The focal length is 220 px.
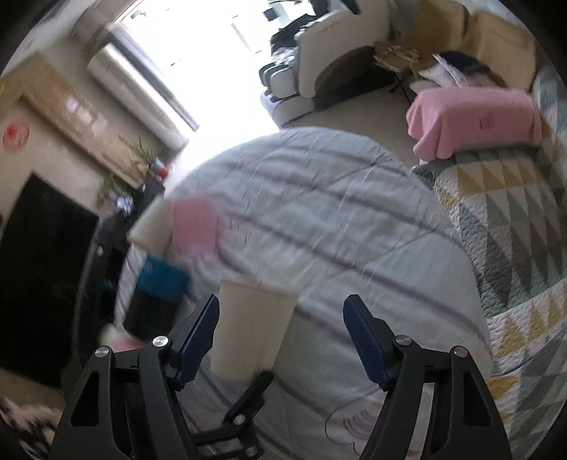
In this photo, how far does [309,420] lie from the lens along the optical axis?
0.145 meters

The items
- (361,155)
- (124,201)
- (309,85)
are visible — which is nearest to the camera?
(361,155)

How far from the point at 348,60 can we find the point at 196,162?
1.612 metres

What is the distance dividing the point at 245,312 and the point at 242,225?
14.0 centimetres

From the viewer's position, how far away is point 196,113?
2325 millimetres

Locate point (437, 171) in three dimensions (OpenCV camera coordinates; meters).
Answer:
(0.506, -0.228, 0.542)

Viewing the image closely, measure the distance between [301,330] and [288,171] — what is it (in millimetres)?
197

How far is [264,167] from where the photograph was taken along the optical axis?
0.304 m

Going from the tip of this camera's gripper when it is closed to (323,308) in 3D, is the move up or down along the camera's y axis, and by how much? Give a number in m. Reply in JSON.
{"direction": "down", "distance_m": 0.023}

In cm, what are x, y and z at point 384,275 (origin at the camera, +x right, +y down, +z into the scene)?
(9.3, 2.9, 17.7)

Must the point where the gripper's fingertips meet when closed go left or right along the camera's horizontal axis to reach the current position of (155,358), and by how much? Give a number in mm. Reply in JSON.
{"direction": "left", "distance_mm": 47}

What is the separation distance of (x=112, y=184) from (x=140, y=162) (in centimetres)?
42.6

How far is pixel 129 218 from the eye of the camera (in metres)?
1.527

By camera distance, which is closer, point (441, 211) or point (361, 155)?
point (441, 211)

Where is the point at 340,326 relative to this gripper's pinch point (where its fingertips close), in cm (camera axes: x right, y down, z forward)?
(5.2, 3.7, 4.6)

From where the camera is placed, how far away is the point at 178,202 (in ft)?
0.869

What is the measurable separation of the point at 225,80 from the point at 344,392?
3.271 meters

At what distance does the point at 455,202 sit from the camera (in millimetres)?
477

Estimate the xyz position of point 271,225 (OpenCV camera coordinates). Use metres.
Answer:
(-0.009, -0.020, 0.256)

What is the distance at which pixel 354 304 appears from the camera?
0.102 metres

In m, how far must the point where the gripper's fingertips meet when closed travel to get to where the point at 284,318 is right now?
0.044

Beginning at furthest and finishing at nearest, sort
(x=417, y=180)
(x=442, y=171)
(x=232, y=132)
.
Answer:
1. (x=232, y=132)
2. (x=442, y=171)
3. (x=417, y=180)

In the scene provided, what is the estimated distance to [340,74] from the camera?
1.180m

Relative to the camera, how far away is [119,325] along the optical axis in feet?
1.013

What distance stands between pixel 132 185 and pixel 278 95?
5.247 feet

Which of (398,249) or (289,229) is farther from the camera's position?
(289,229)

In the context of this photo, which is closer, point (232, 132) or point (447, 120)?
point (447, 120)
